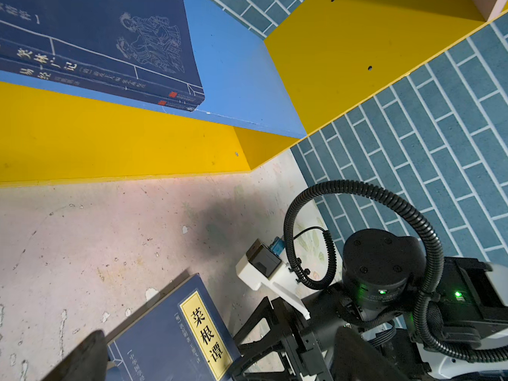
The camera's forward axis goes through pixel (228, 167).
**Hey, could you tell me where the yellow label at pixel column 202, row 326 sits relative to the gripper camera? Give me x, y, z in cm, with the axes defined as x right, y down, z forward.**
[-2.0, 15.2, 31.1]

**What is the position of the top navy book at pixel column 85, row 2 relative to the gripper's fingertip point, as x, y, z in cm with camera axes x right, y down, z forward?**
[-7.8, -15.5, 5.8]

